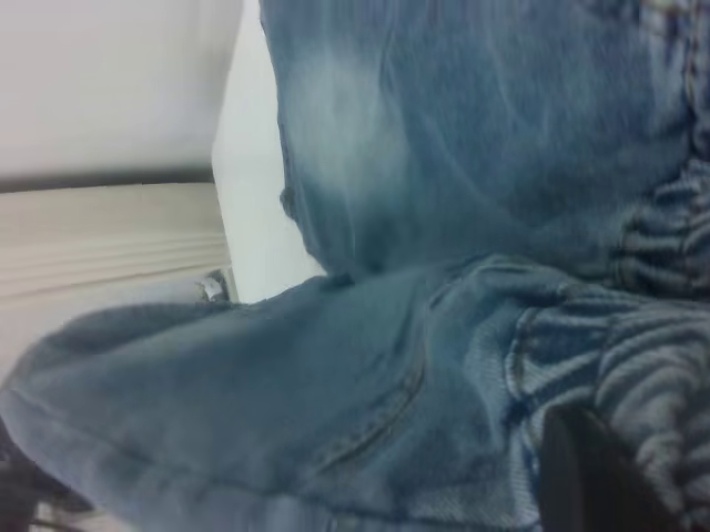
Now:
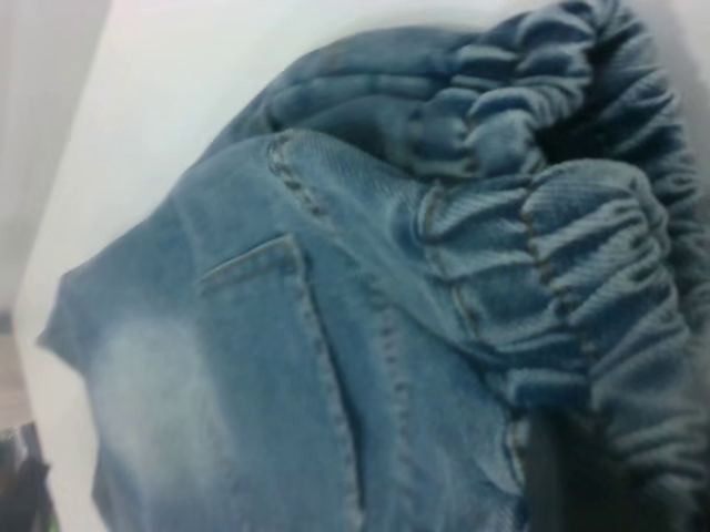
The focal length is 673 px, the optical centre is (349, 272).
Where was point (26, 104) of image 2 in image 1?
out of view
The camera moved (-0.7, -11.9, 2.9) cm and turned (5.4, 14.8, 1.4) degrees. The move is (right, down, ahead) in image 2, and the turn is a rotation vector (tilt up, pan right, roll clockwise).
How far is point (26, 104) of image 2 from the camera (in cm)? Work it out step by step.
Match in image 1: out of view, so can't triangulate
Estimated depth ~ 50.4 cm
